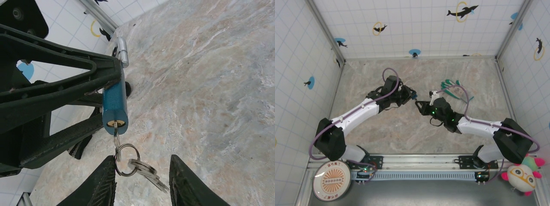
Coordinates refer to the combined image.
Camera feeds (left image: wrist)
Question: Find the distance between the blue padlock @ (115, 105) and the camera. In cm, please. Leave out the unit.
Answer: 8.7

Question: Estimate depth: pixel (133, 51). In cm, please. Leave out the unit.
Answer: 51.5

Question: Between pixel (252, 76) and pixel (53, 22), which is further from where the shot was taken?
Answer: pixel (53, 22)

Question: Estimate how far from the lens the key @ (116, 128) is. In cm, please. Leave out the unit.
Answer: 9.9

Question: Is the separation between pixel (244, 125) and the camera under 10 cm? Return a boolean.
Answer: false

Question: Could you estimate how far pixel (169, 70) is from the camera? In cm, please. Leave out the unit.
Answer: 35.8

Question: Estimate the distance that separates pixel (169, 70) and the blue padlock @ (115, 105). In cm, please. Leave out the unit.
Answer: 29.0

Question: Work out how far pixel (87, 103) is from the camera's viewpoint. In cm, please. Leave out the unit.
Answer: 13.1

